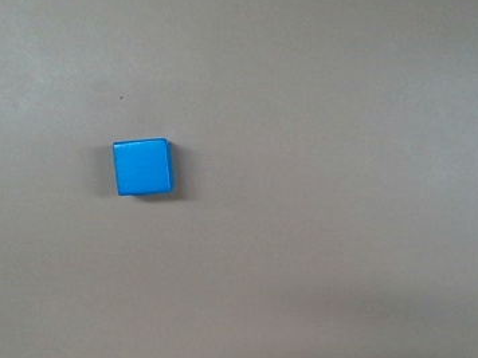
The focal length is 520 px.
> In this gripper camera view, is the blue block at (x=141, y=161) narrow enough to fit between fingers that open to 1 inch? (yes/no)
No
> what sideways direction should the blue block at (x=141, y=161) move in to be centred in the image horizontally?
right
